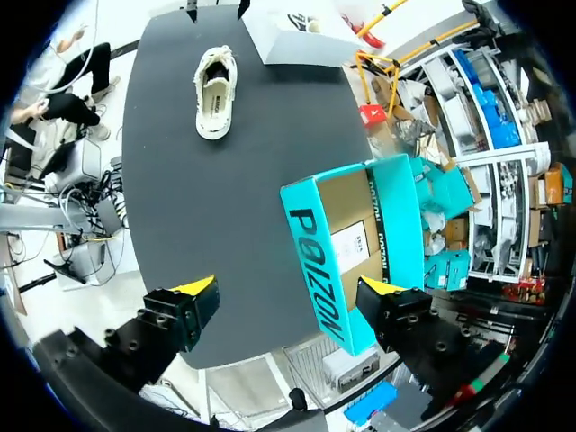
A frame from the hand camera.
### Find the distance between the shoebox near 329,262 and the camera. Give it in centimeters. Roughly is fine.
30 cm

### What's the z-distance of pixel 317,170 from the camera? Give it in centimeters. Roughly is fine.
46 cm

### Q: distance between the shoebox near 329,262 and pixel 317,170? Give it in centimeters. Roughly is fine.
25 cm

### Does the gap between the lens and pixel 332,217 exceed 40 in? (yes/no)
no

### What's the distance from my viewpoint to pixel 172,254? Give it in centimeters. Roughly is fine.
34 cm

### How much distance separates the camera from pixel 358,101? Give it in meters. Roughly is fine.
1.55 m

